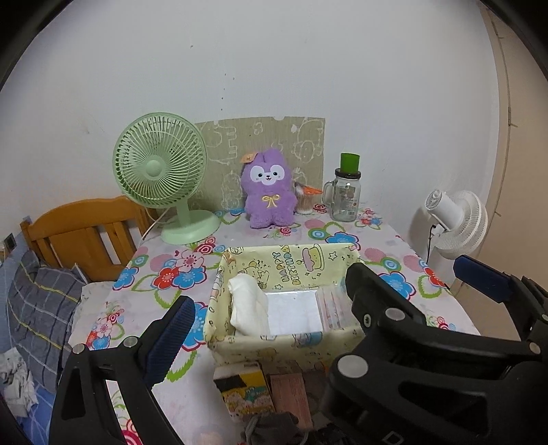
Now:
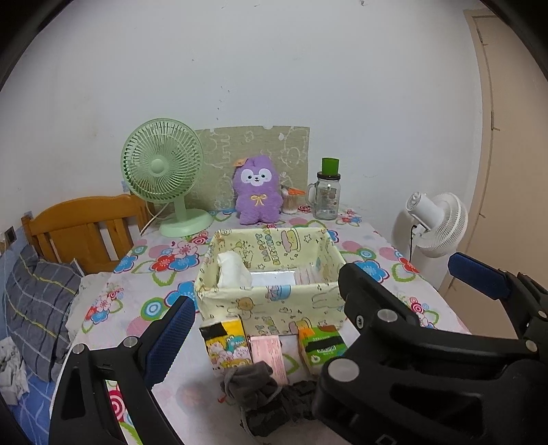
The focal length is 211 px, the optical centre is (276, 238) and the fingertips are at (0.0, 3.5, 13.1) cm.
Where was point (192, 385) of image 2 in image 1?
[209, 428]
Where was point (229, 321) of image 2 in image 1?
[249, 372]
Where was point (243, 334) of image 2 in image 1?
[264, 382]
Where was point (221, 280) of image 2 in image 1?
[235, 316]
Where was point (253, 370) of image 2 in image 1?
[277, 423]
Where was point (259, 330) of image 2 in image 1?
[280, 369]
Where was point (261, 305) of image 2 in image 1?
[285, 352]
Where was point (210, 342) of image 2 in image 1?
[227, 393]
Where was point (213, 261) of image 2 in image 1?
[223, 291]
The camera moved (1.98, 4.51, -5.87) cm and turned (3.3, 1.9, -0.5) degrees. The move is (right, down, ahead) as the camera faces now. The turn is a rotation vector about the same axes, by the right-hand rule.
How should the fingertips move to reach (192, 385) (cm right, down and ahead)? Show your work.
Match in image 1: (209, 428)
Lens distortion: too large to triangulate
Depth by eye: about 20.4 cm
Right of the camera: about -10.6 cm
Down from the camera: about 18.6 cm
From the fingertips = (right, down, depth) - fingertips = (-10.6, 18.6, 20.4) - (0.0, 3.5, 13.1) = (-10.6, 15.1, 7.3) cm
Would closing now pinch that exact spot? no
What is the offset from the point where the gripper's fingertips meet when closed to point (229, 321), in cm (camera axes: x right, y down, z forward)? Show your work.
Match in image 1: (249, 372)
Lens distortion: too large to triangulate
Depth by eye: about 22.2 cm
Right of the camera: about -5.2 cm
Down from the camera: about 9.3 cm
From the fingertips = (right, down, depth) - fingertips = (-5.2, 9.3, 22.2) - (0.0, 3.5, 13.1) = (-5.2, 5.8, 9.1) cm
Would closing now pinch that exact spot? no
